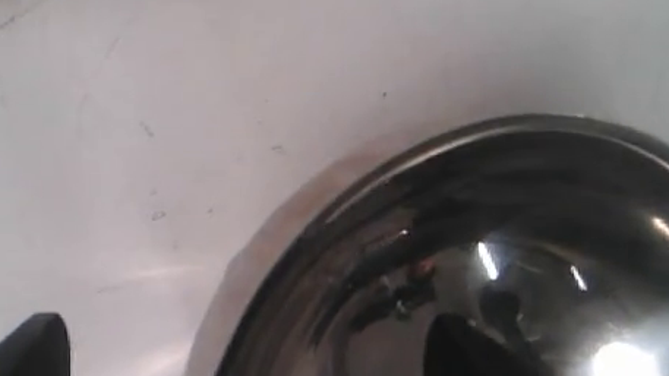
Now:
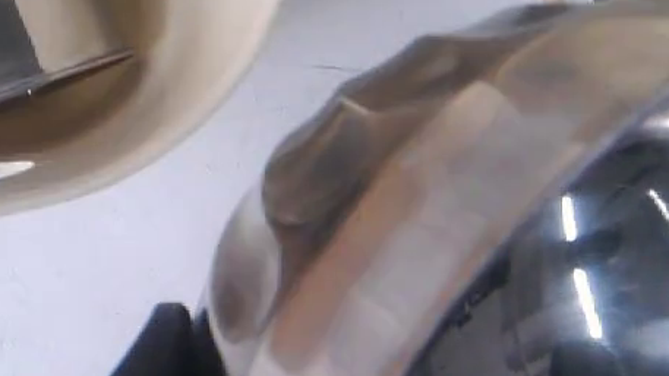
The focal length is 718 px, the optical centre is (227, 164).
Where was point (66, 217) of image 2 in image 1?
[162, 335]
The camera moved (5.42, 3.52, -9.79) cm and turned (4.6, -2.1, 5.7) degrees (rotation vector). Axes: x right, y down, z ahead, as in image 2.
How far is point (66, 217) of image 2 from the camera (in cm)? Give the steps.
Match in image 1: (162, 335)
Lens distortion: small
With the camera's turn undone = (162, 335) rotated by (-4.6, 2.1, -5.7) degrees = (208, 401)
Parallax in y = 401 - 217 = 184 px
Pixels from centre = 401 - 164 = 237 px
Depth = (focal length · move down - pixels from centre · move ahead) / parallax = (718 · 3.52 - 237 · (-9.79)) / 184 = (2527.36 - (-2320.23)) / 184 = 4847.59 / 184 = 26.3 cm
